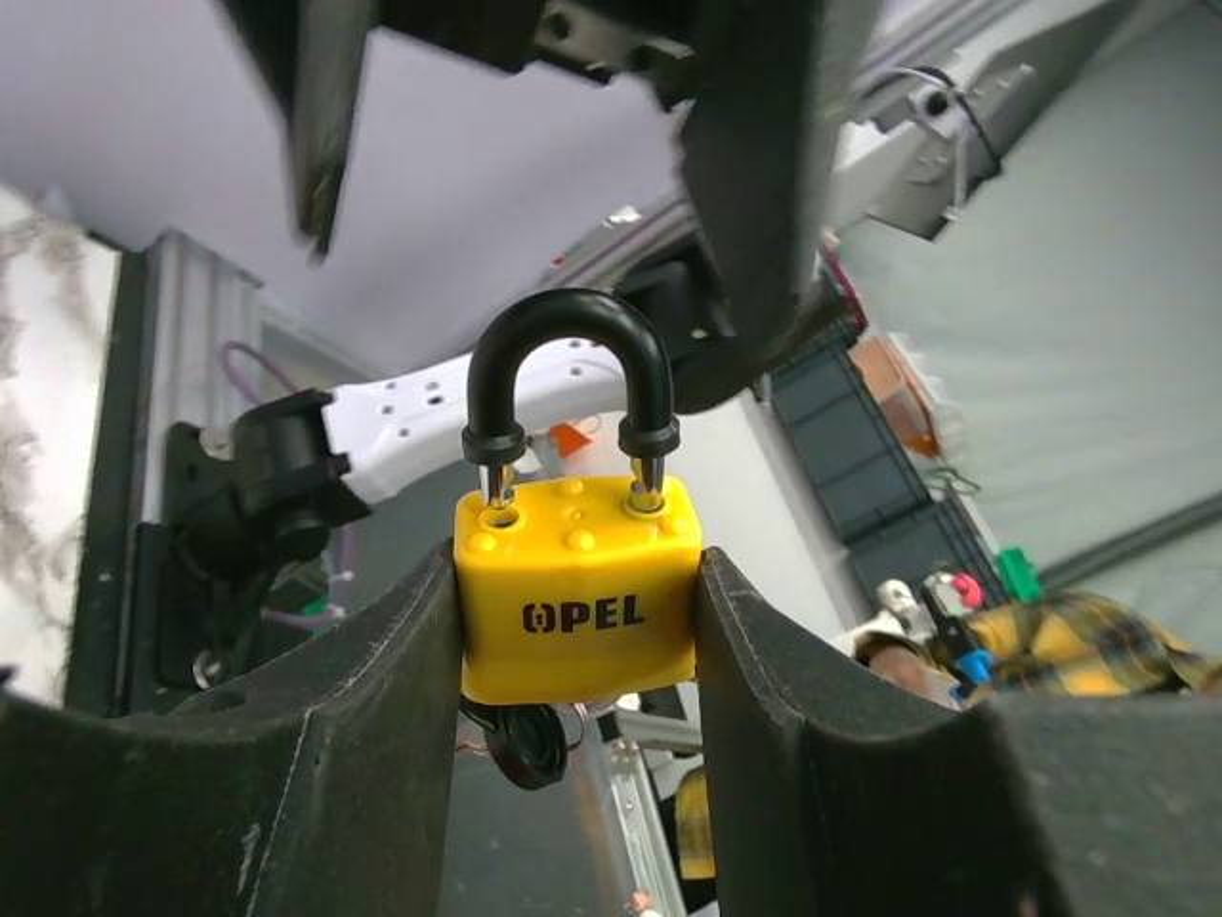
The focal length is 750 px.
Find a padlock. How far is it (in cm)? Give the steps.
Location: (579, 568)
Opposite edges: (460, 500), (685, 491)
Span in pixels = sqrt((685 - 460)^2 + (500 - 491)^2) = 225 px
Actual span: about 4.1 cm
Depth = focal length * actual span / span in pixels = 750 * 4.1 / 225 = 13.7 cm
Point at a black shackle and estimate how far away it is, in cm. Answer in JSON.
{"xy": [545, 316], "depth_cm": 11.2}
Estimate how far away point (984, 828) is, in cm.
3.7
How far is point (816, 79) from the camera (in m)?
0.120
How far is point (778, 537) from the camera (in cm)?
238.0
